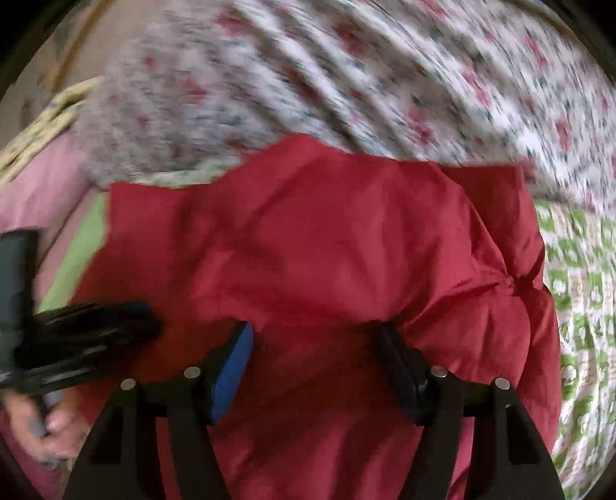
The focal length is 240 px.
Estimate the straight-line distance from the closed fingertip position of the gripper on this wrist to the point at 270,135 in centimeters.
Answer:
22.6

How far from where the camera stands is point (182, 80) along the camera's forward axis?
0.642ft

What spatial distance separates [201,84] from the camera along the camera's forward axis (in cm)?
19.9

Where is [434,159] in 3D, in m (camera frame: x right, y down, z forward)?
(0.131, -0.112, 0.214)

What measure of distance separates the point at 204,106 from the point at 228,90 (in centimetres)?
4.2

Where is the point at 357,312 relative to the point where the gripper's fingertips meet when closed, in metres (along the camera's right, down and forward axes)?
(0.021, -0.012, -0.016)

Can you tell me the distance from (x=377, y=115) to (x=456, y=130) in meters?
0.09

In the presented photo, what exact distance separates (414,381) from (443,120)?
236 millimetres

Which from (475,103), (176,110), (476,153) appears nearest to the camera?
(475,103)

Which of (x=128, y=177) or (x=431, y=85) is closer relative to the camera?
(x=431, y=85)

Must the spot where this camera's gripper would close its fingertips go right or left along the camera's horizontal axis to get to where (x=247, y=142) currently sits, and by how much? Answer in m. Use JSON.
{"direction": "left", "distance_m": 0.082}

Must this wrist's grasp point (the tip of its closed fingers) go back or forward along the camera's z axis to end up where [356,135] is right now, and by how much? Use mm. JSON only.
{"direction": "forward", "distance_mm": 92}

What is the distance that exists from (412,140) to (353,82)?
8.4 cm

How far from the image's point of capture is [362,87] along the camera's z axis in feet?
0.59

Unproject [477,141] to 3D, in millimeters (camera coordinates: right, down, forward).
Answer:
(172, -127, 178)

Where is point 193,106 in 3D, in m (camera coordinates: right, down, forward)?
(-0.149, -0.198, 0.222)

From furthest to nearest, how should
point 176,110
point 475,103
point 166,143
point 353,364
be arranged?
1. point 166,143
2. point 176,110
3. point 475,103
4. point 353,364

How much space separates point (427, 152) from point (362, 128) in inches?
2.91

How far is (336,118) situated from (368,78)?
0.06m

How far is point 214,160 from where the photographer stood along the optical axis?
0.965 feet

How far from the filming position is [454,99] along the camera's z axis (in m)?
0.15

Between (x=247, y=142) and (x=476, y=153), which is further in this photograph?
(x=247, y=142)

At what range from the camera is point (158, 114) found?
0.25 m

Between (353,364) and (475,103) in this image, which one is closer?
(353,364)

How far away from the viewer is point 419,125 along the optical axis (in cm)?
19.3

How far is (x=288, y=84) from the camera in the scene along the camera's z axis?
0.630 ft

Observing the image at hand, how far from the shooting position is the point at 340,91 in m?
0.19
